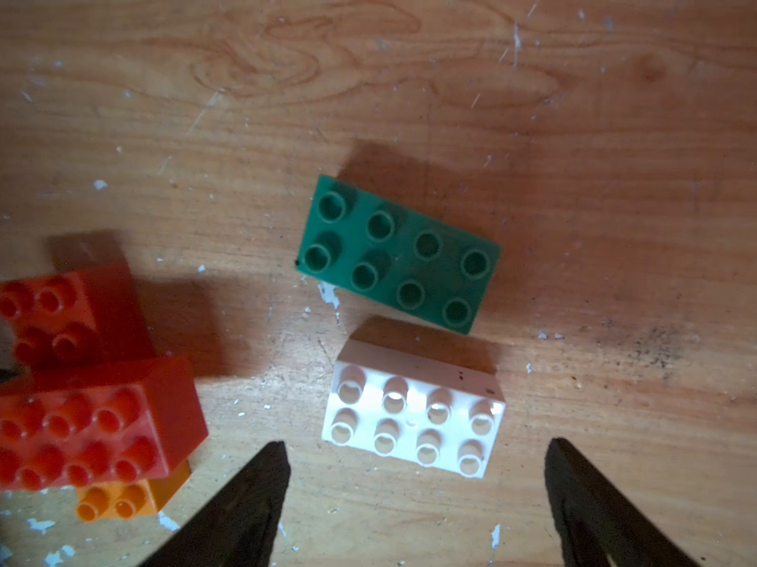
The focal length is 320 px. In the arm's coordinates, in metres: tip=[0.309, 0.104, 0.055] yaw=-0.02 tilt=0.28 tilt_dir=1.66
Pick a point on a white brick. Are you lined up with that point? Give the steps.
White brick: at (417, 417)
Going straight down, the gripper lands at: (423, 413)
Offset right in the image ≈ -0.002 m
Offset up in the image ≈ -0.002 m
Image right, in the arm's axes = (cos(yaw), sin(yaw)) = (cos(-0.02), sin(-0.02)) = (1.000, -0.020)
Image up, in the arm's axes = (-sin(yaw), cos(yaw)) = (0.020, 1.000)
Move = offset right × image right + offset up × image up = -0.002 × (1.000, -0.020) + (-0.002) × (0.020, 1.000) = (-0.002, -0.002) m
Goal = tip + move = (0.309, 0.104) + (-0.002, -0.002) = (0.307, 0.102) m
Length of the move = √((-0.002)² + (-0.002)²) = 0.003 m
Lined up (within 0.02 m)? 0.003 < 0.02, so yes
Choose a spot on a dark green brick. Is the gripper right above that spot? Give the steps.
Dark green brick: at (399, 255)
Going straight down, the gripper lands at: (423, 413)
Offset right in the image ≈ -0.008 m
Offset up in the image ≈ 0.055 m
Image right, in the arm's axes = (cos(yaw), sin(yaw)) = (cos(-0.02), sin(-0.02)) = (1.000, -0.020)
Image up, in the arm's axes = (-sin(yaw), cos(yaw)) = (0.020, 1.000)
Move = offset right × image right + offset up × image up = -0.008 × (1.000, -0.020) + 0.055 × (0.020, 1.000) = (-0.007, 0.055) m
Goal = tip + move = (0.309, 0.104) + (-0.007, 0.055) = (0.302, 0.159) m
Length of the move = √((-0.007)² + 0.055²) = 0.055 m
Lined up (within 0.02 m)? 0.055 ≥ 0.02, so no
